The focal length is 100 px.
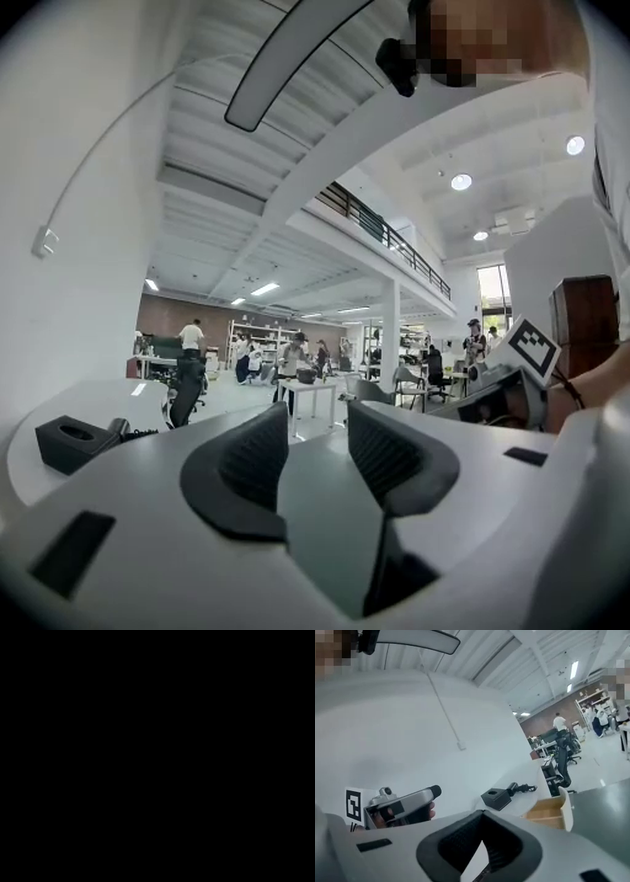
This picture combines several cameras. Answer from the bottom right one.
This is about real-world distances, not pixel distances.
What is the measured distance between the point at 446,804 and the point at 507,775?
34.06 inches

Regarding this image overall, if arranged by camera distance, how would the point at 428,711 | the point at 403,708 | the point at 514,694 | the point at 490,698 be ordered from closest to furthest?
the point at 403,708, the point at 428,711, the point at 490,698, the point at 514,694

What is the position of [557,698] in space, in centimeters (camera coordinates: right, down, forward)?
(449.0, -320.3, 421.7)

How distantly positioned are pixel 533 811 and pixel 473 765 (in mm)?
756

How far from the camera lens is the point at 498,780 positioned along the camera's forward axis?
1.311m

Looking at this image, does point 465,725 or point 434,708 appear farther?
point 465,725

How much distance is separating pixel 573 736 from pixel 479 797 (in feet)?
19.673

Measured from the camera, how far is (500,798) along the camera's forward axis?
2.064ft

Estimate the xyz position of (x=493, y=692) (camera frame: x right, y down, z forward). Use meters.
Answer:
(0.477, -1.534, 2.271)

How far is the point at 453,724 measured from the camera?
1198 mm

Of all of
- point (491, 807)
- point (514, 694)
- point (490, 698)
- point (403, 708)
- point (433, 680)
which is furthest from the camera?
point (514, 694)

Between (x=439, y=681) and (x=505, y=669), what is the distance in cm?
154.9

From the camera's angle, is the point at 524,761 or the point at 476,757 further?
the point at 524,761

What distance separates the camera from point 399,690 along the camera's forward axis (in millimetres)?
923

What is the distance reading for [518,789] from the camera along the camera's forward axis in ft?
2.295

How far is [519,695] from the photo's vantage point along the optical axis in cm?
335.4

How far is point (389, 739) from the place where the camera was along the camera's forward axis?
0.749 m

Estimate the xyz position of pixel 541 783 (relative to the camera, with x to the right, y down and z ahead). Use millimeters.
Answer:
(860, 336, 1113)

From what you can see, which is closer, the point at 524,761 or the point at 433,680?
the point at 433,680

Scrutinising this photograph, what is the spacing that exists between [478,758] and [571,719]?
6218 millimetres

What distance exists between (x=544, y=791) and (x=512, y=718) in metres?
1.814

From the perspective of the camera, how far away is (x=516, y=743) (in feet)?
6.513

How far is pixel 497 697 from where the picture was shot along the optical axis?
2.304 m
